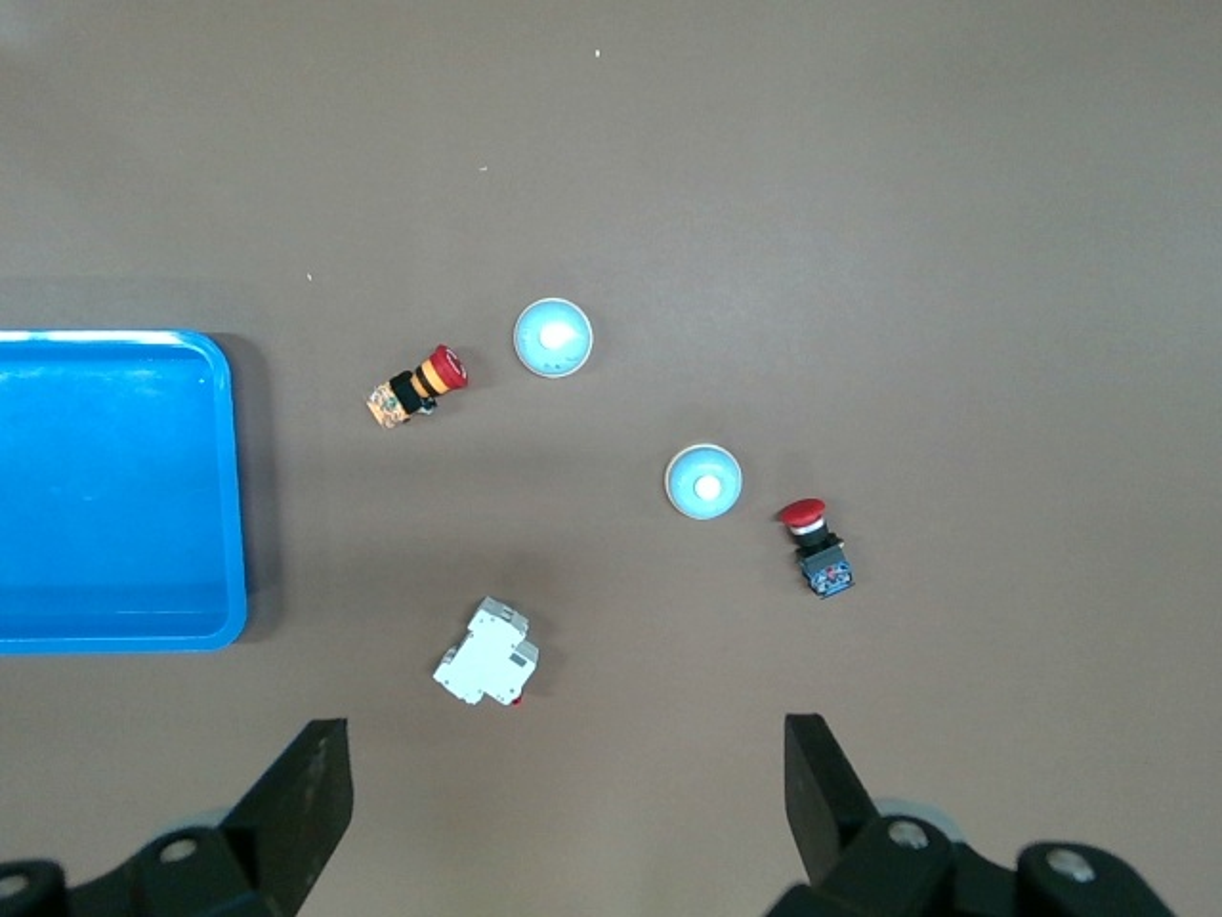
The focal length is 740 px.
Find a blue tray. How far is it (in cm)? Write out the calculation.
Location: (121, 514)
Endpoints: (123, 331), (123, 650)
Size in pixels = 650 − 331 = 319 px
Physical size ≈ 26.2 cm
Distance = focal length × physical size / size in pixels = 740 × 26.2 / 319 = 60.8 cm
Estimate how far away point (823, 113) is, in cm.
59.1
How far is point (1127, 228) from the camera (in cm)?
60.7
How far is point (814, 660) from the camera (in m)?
0.654
